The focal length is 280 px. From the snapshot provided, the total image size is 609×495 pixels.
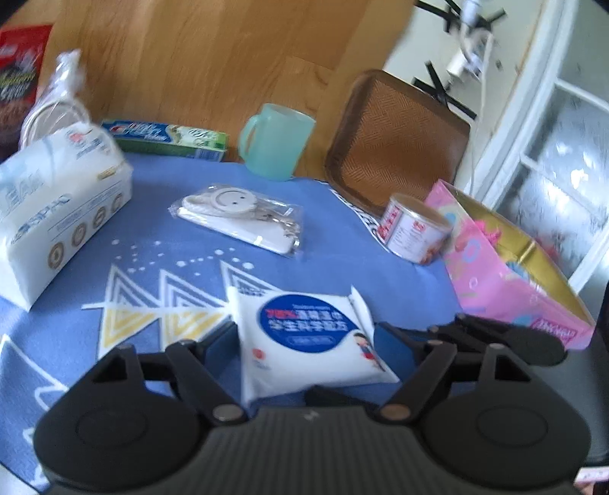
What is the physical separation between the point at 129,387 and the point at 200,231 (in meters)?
0.17

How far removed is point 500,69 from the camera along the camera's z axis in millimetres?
460

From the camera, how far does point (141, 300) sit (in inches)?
5.63

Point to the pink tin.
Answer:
(506,281)

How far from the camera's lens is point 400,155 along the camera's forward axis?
0.50m

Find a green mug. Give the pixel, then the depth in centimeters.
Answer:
(277, 140), 35.0 centimeters

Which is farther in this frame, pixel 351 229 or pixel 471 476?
pixel 351 229

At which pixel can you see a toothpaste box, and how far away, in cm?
[167,138], 32.0 cm

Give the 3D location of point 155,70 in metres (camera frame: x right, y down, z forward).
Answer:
(-0.229, -0.282, 0.300)

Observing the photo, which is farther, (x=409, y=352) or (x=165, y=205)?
(x=165, y=205)

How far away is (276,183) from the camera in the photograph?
36.3 cm

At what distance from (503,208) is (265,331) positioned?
0.75 m

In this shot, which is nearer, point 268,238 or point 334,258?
point 268,238

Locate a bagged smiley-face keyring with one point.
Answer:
[239, 217]

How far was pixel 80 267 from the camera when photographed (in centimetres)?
13.7

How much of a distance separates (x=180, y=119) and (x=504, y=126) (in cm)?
74.9

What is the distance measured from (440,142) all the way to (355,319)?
0.51 meters

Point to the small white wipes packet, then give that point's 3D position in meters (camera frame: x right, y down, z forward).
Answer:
(308,335), at (-0.002, 0.041, 0.155)

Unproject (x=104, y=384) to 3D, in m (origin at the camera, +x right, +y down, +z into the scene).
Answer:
(-0.060, 0.035, 0.060)

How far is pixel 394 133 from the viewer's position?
473 mm

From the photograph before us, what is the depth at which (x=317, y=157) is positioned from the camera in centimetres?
47.4

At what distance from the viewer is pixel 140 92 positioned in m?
0.31

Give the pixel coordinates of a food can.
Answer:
[414, 232]
